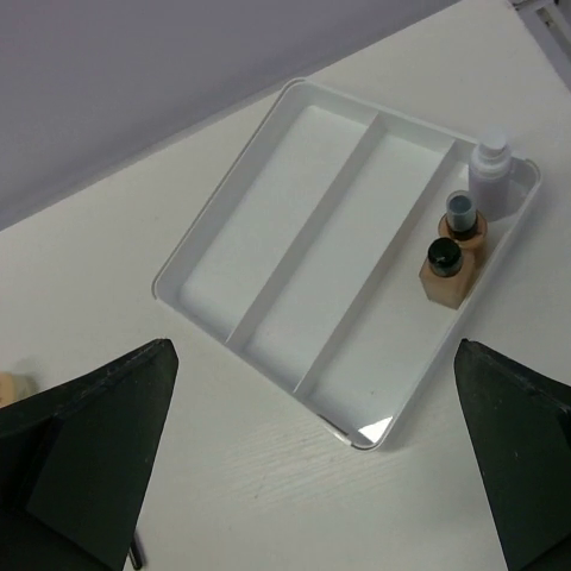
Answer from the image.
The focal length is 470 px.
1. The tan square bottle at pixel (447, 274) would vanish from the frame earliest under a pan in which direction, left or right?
Left.
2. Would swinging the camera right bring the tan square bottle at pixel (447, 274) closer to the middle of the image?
Yes.
